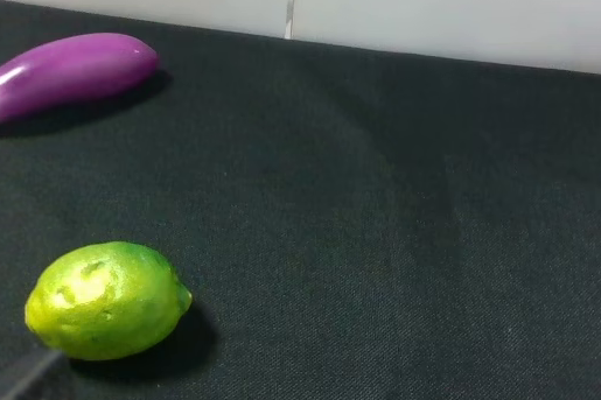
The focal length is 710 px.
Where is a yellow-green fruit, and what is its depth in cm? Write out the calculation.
Position in the image: (109, 300)
Opposite edges: (61, 257), (149, 346)
Size in pixels = √((149 − 61)² + (346 − 257)²) = 125 px
Actual size ≈ 6.9 cm
Distance = focal length × actual size / size in pixels = 710 × 6.9 / 125 = 39.2 cm
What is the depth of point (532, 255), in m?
0.51
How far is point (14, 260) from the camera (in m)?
0.45
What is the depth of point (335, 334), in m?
0.44
